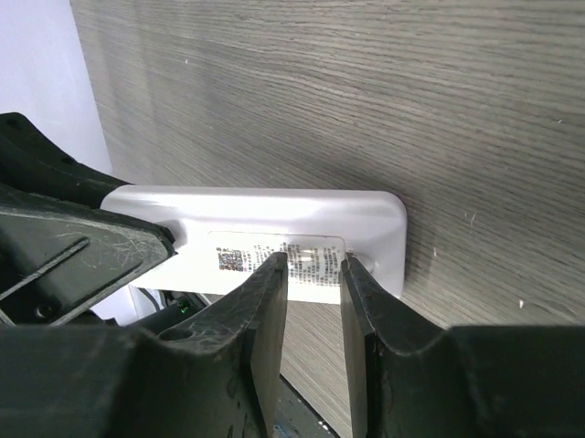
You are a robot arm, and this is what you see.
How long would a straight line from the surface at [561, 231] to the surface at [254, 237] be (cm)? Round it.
The Euclidean distance from the surface at [561, 231] to the surface at [254, 237] measures 10 cm.
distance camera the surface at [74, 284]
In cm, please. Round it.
From where the picture was taken, the surface at [74, 284] is about 18 cm away.
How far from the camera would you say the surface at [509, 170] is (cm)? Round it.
Looking through the camera, the surface at [509, 170] is about 12 cm away.
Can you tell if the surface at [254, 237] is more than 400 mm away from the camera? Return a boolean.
false
